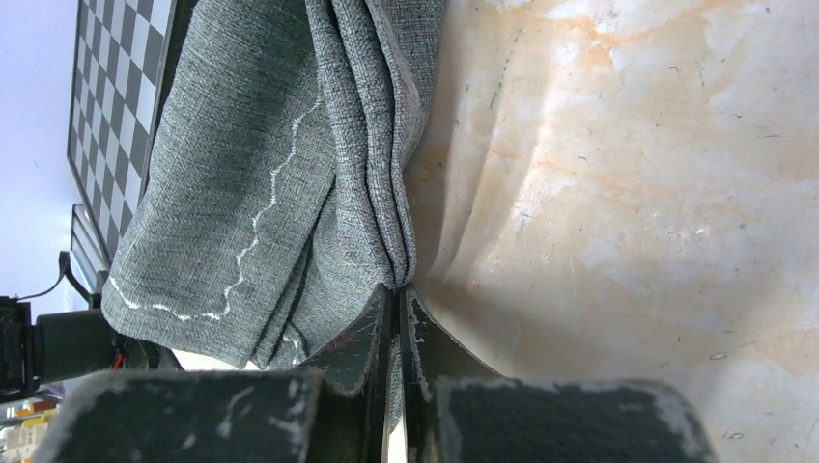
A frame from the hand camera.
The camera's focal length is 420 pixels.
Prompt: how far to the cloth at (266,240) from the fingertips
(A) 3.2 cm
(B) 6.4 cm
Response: B

